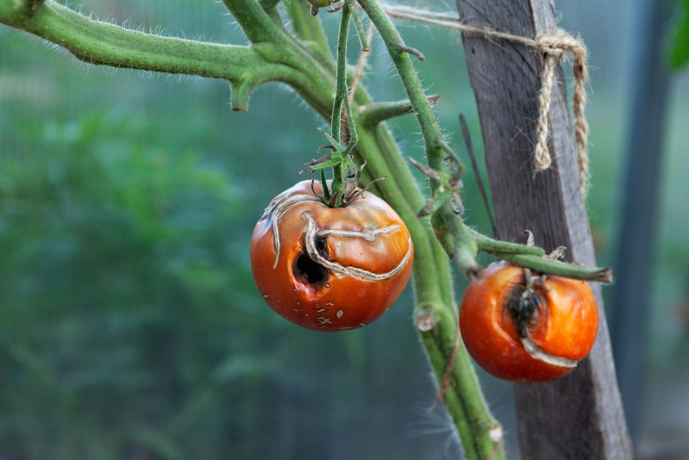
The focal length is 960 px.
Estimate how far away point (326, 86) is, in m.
0.471
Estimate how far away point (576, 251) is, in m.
0.516
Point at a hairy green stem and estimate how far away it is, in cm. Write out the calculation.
Pixel: (339, 101)
Opposite edges: (337, 204), (345, 4)
Span in the image = sqrt((345 - 337)**2 + (204 - 4)**2) = 200 px
Real span ~ 7.8 cm
Depth = focal length * real span / span in the image = 960 * 7.8 / 200 = 37.4 cm
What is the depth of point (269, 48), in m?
0.447
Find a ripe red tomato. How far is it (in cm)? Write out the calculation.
Pixel: (331, 259)
Opposite edges: (251, 248), (410, 269)
Span in the image = sqrt((410 - 251)**2 + (269 - 248)**2) = 160 px
Real span ~ 6.3 cm
Depth = focal length * real span / span in the image = 960 * 6.3 / 160 = 37.8 cm
